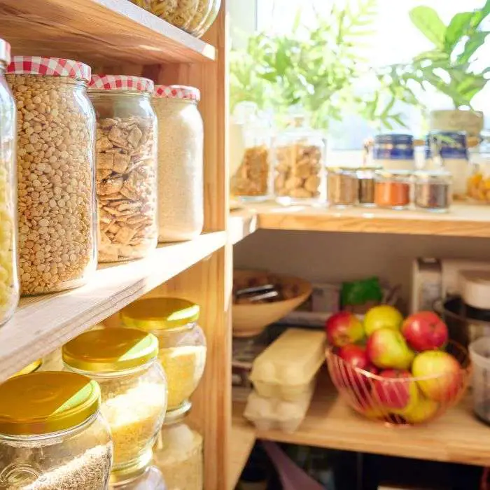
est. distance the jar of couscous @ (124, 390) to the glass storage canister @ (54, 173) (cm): 28.9
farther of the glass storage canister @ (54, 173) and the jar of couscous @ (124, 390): jar of couscous
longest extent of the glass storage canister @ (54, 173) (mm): 204
